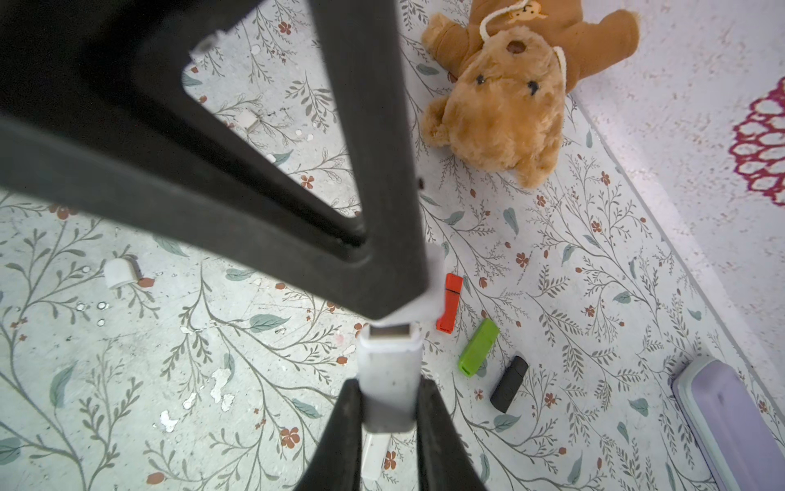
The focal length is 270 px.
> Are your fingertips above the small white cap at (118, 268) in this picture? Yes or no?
No.
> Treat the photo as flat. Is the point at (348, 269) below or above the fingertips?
The point at (348, 269) appears above the fingertips in the photo.
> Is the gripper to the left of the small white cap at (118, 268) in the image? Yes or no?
no
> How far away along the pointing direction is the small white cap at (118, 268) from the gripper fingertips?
I'd say 11.5 cm.
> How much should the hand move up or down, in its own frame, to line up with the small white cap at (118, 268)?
It's 2.4 cm down in the gripper's frame.
